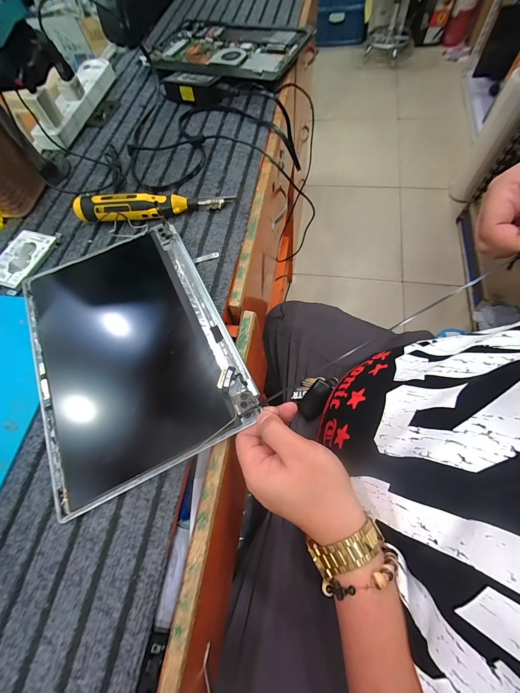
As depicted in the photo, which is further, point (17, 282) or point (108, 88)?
point (108, 88)

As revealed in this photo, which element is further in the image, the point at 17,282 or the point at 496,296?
the point at 496,296

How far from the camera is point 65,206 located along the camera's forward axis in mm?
453

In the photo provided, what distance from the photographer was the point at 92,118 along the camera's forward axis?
0.541 meters

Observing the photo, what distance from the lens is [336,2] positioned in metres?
1.567

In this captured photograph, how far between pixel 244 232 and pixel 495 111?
187.4 cm

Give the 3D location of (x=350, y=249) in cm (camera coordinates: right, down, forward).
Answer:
(41.7, -44.6, 127.0)

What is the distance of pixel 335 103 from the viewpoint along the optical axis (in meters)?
1.564

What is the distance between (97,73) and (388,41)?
2000 mm

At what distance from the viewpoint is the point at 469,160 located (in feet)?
4.692

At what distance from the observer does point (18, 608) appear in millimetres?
243

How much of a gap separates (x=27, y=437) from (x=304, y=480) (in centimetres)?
30.2

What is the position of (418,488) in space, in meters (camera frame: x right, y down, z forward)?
(0.136, 0.123, 0.239)

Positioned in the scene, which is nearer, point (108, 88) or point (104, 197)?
point (104, 197)

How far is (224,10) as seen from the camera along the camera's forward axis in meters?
0.677

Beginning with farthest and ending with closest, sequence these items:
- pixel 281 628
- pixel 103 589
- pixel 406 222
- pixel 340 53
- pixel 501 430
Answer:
pixel 340 53 → pixel 406 222 → pixel 281 628 → pixel 103 589 → pixel 501 430

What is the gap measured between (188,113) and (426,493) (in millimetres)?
677

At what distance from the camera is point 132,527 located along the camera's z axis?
0.857ft

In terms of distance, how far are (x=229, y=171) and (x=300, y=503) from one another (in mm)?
481

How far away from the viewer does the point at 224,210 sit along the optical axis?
418 millimetres

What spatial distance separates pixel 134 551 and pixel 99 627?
58mm

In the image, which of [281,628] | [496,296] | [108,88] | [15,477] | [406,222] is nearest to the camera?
[15,477]

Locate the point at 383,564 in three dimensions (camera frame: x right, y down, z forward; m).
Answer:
(0.097, 0.171, 0.217)
